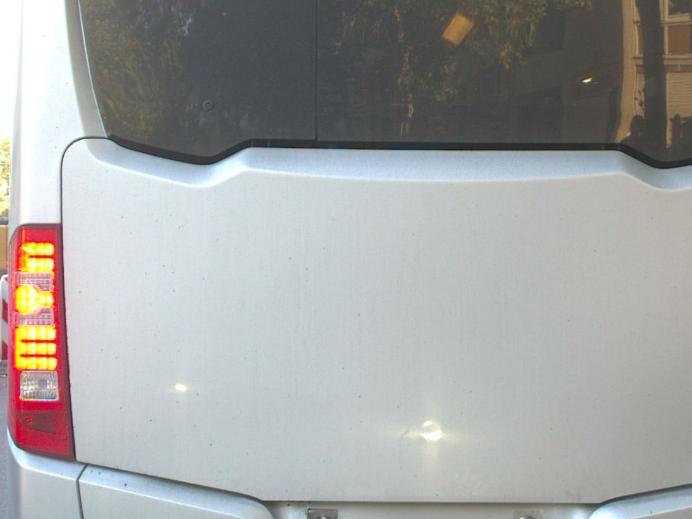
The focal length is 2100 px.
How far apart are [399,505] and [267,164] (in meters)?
1.07

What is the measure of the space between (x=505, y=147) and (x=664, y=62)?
1.69ft

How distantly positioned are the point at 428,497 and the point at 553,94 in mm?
1207

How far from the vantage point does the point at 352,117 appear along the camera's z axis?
6.07 metres

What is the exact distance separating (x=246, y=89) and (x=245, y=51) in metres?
0.12

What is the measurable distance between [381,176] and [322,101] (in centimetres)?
27

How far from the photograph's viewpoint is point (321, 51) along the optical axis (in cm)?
607

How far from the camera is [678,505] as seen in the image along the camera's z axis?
6030 mm

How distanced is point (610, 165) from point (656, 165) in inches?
5.4

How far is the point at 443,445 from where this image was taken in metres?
6.10

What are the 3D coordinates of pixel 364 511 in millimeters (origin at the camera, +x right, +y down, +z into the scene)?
(54, 724, 6066)

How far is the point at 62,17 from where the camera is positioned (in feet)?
19.9

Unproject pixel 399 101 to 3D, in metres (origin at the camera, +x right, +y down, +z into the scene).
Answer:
(0.15, -0.45, 6.05)

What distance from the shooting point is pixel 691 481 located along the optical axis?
605 cm

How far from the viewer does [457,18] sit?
6044 millimetres

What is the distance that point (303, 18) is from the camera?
603 cm

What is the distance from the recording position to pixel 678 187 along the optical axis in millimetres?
6065

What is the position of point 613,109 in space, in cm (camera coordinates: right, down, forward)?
(77, -43, 605)
